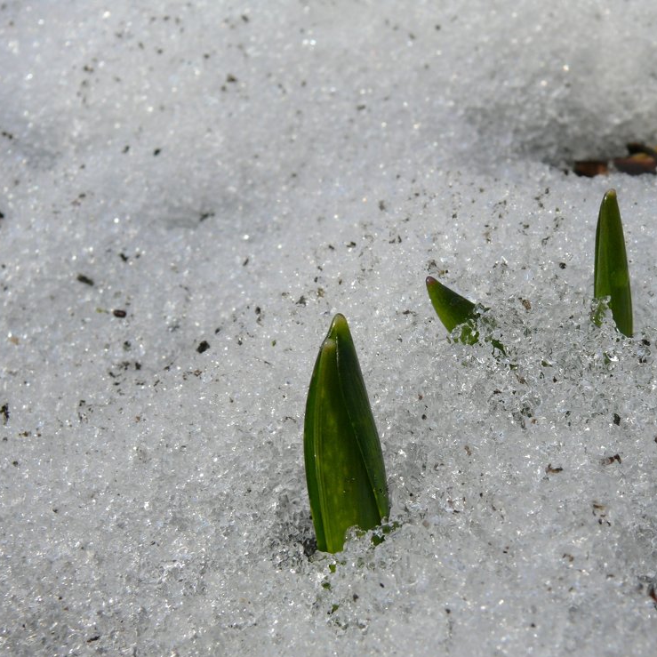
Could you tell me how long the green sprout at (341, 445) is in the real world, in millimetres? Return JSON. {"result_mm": 47}
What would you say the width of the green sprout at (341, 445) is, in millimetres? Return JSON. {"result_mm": 15}
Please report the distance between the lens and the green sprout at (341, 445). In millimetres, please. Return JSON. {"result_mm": 204}
